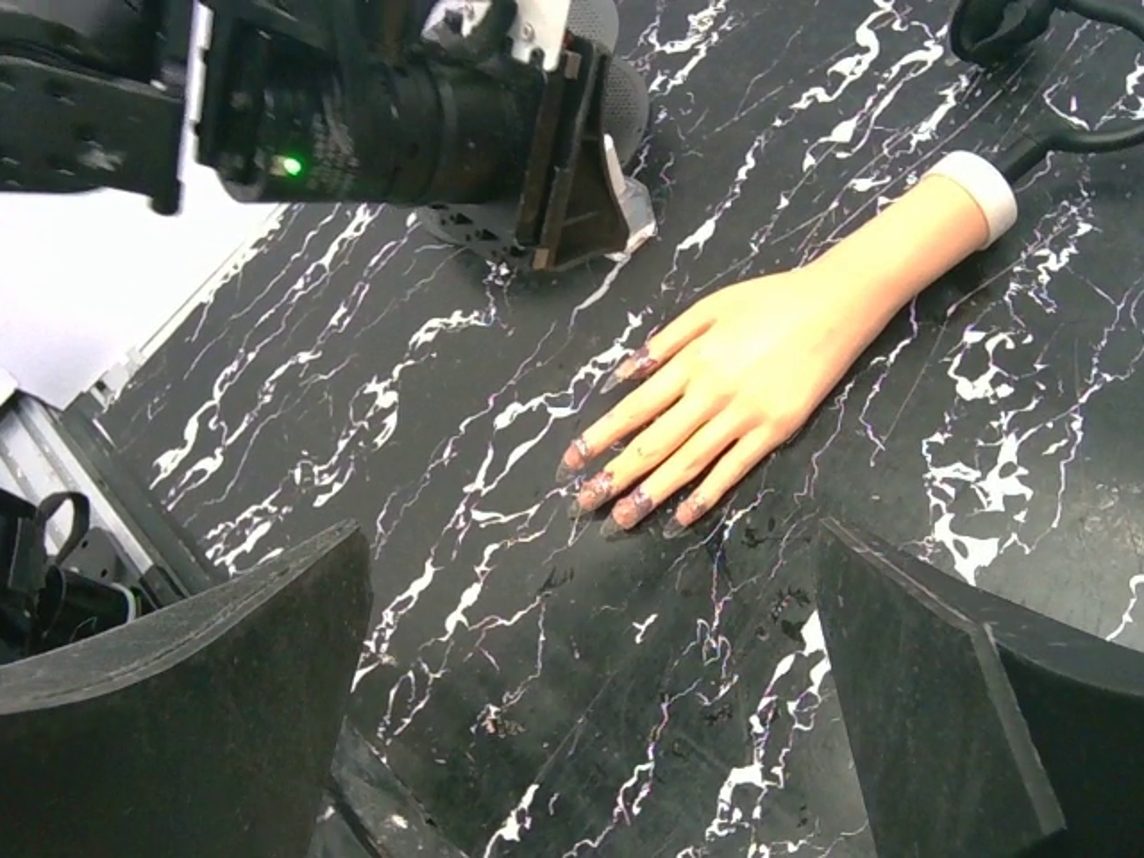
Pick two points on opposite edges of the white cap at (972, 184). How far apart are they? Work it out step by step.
Physical size ≈ 4.9 cm
Opposite edges: (947, 153), (1009, 230)
Apparent size = √((1009 - 947)² + (230 - 153)²) = 99 px
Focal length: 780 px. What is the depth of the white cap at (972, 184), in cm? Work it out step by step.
Depth = focal length · physical size / apparent size = 780 · 4.9 / 99 = 38.6 cm
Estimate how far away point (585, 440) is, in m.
0.405
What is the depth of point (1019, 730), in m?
0.075
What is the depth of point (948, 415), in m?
0.368
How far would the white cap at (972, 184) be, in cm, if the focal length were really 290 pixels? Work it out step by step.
Depth = focal length · physical size / apparent size = 290 · 4.9 / 99 = 14.4 cm
